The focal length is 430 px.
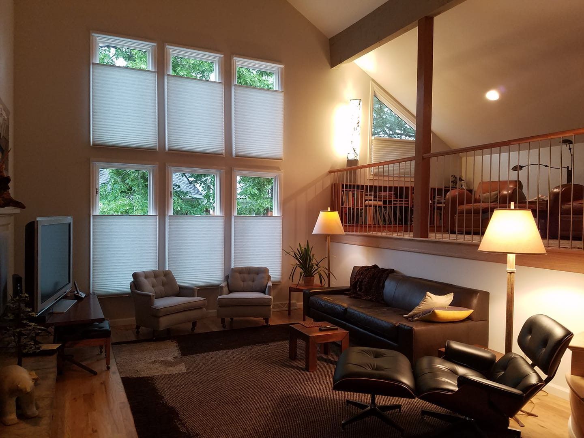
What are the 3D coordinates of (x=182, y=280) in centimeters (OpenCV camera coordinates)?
(-159, 88, 626)

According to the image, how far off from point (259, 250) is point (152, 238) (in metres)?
1.64

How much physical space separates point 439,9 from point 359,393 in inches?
177

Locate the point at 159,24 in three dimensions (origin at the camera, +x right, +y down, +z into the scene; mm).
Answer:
(-1852, -2722, 6059)

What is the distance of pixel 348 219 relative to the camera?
7.24 meters

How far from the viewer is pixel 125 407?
3.34 meters

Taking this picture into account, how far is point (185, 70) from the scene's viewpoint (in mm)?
6348

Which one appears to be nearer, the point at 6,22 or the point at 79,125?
the point at 6,22

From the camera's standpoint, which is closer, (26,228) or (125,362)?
(26,228)

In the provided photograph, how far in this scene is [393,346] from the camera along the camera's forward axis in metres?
4.14

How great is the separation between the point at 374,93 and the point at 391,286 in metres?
4.11

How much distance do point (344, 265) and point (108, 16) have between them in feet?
16.1

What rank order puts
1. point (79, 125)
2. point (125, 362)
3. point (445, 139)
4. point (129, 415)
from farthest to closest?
1. point (445, 139)
2. point (79, 125)
3. point (125, 362)
4. point (129, 415)

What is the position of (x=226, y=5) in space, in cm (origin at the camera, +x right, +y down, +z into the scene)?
(-98, -320, 649)

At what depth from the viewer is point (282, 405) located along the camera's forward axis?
3389mm

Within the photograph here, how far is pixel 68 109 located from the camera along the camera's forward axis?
18.2ft

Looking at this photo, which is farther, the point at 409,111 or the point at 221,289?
the point at 409,111

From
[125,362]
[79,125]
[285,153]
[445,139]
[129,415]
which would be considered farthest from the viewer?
[445,139]

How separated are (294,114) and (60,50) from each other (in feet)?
11.1

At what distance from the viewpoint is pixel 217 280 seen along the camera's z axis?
649cm

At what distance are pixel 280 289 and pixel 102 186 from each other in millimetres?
3092

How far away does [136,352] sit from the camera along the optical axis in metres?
4.65

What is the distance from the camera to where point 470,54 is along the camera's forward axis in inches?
250
